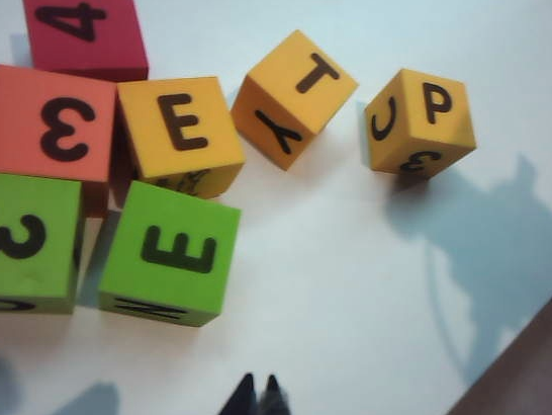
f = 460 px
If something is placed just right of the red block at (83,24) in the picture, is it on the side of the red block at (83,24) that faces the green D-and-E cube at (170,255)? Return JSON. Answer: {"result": "yes"}
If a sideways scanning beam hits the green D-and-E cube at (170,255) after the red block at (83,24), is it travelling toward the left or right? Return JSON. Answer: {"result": "right"}
